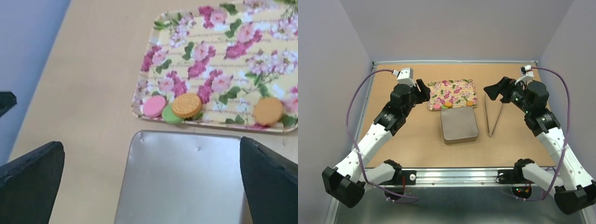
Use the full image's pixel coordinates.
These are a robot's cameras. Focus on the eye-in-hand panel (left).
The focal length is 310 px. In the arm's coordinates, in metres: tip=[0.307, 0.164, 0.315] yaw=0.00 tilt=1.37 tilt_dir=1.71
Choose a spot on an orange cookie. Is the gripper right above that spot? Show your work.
Orange cookie: at (268, 111)
Spot straight below the gripper: (296, 209)
Offset right in the picture ≈ -0.007 m
Offset up in the picture ≈ 0.124 m
Picture right, in the arm's axes = (cos(yaw), sin(yaw)) = (cos(0.00), sin(0.00)) = (1.000, 0.000)
Picture up, in the arm's axes = (-sin(yaw), cos(yaw)) = (0.000, 1.000)
Move = offset right * picture right + offset up * picture up = -0.007 * (1.000, 0.000) + 0.124 * (0.000, 1.000) = (-0.007, 0.124) m
Target = tip + move = (0.307, 0.164) + (-0.007, 0.124) = (0.300, 0.288) m
Length of the move = sqrt((-0.007)^2 + 0.124^2) = 0.124 m
Lined up (within 0.02 m)? 0.124 >= 0.02, so no
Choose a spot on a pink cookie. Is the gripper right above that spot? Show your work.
Pink cookie: at (154, 106)
Spot straight below the gripper: (296, 209)
Offset right in the picture ≈ -0.193 m
Offset up in the picture ≈ 0.184 m
Picture right, in the arm's axes = (cos(yaw), sin(yaw)) = (cos(0.00), sin(0.00)) = (1.000, 0.000)
Picture up, in the arm's axes = (-sin(yaw), cos(yaw)) = (0.000, 1.000)
Move = offset right * picture right + offset up * picture up = -0.193 * (1.000, 0.000) + 0.184 * (0.000, 1.000) = (-0.193, 0.184) m
Target = tip + move = (0.307, 0.164) + (-0.193, 0.184) = (0.114, 0.348) m
Length of the move = sqrt((-0.193)^2 + 0.184^2) = 0.267 m
Lined up (within 0.02 m)? 0.267 >= 0.02, so no
